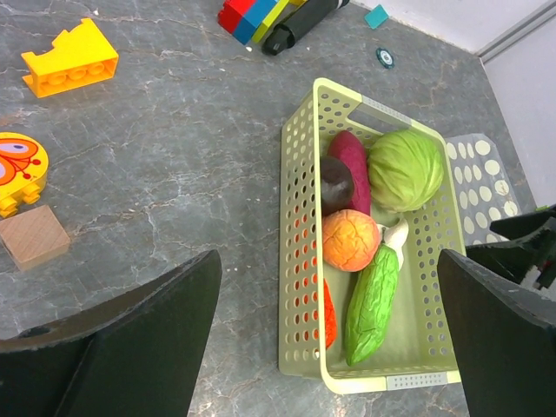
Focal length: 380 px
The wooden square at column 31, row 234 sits 21.6 cm from the gripper's fingertips.
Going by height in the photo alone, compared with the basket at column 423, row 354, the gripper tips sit higher.
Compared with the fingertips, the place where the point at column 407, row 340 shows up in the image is lower.
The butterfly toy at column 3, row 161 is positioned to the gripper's left.
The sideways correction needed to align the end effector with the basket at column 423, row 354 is 10.8 cm right.
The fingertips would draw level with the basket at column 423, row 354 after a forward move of 6.7 cm.
